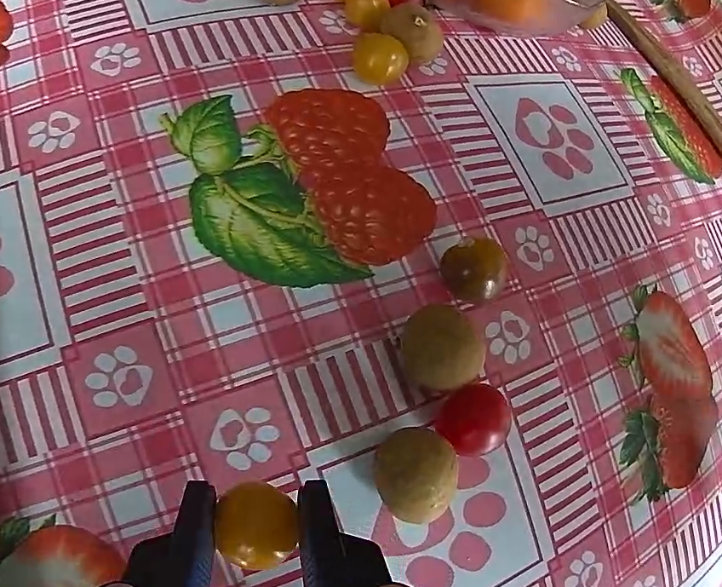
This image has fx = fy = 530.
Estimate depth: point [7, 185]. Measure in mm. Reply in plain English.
Point [7, 185] appears at a camera distance of 145 mm.

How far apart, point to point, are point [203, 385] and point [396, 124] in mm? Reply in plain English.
Straight-line distance, point [203, 385] to point [396, 124]: 122 mm.

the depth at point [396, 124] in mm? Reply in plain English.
Point [396, 124] has a depth from the camera of 198 mm.

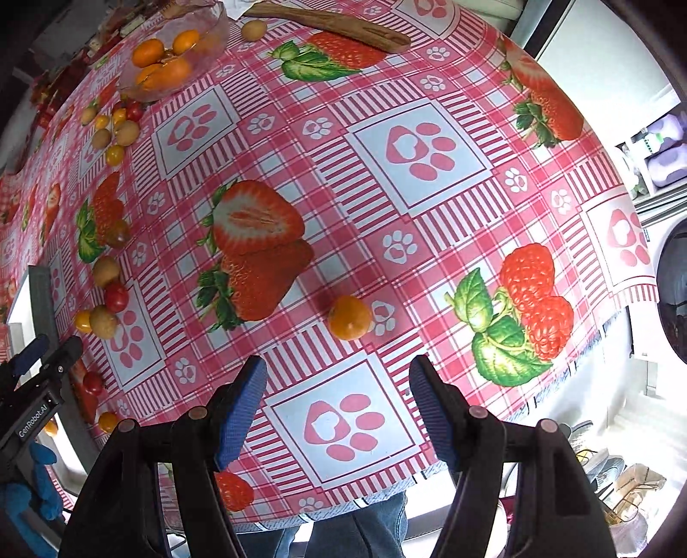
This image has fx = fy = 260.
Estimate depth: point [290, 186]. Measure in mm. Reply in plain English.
Point [290, 186] appears at a camera distance of 146 mm.

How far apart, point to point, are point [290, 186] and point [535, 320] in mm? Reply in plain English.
Straight-line distance, point [290, 186] to point [535, 320]: 170 mm.

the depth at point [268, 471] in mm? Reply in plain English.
Point [268, 471] has a depth from the camera of 141 mm.

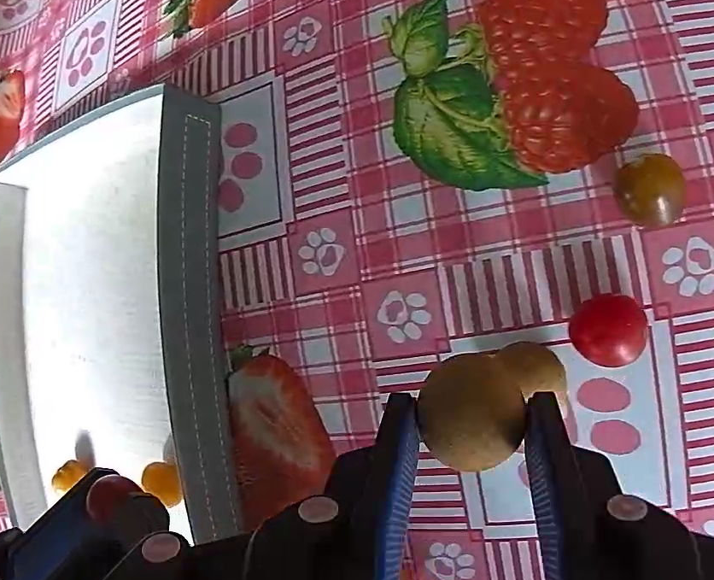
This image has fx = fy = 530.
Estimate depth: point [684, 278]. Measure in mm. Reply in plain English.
Point [684, 278] appears at a camera distance of 137 mm.

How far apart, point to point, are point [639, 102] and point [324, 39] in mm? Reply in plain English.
Straight-line distance, point [639, 102] to point [324, 39]: 126 mm.

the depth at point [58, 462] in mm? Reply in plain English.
Point [58, 462] has a depth from the camera of 290 mm.

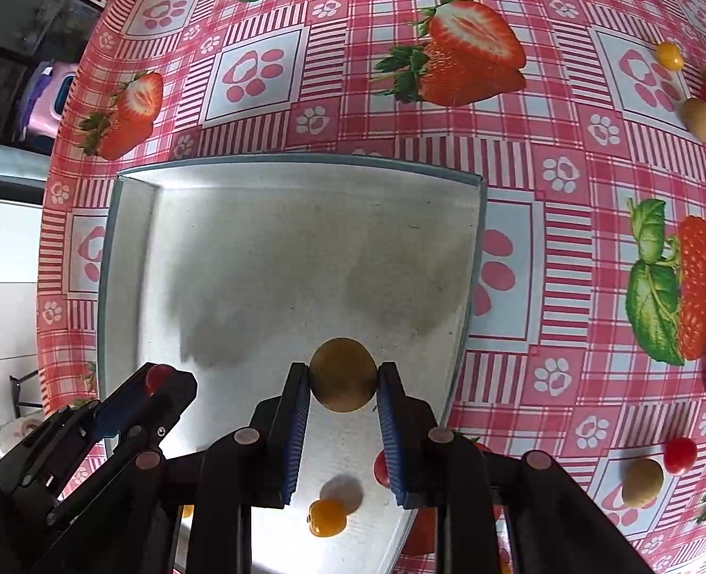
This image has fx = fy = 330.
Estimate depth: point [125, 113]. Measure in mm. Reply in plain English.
Point [125, 113] appears at a camera distance of 199 mm.

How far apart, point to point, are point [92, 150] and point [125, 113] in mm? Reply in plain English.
Straight-line distance, point [92, 150] to point [125, 113]: 42 mm.

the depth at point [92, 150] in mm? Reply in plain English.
Point [92, 150] has a depth from the camera of 190 mm.

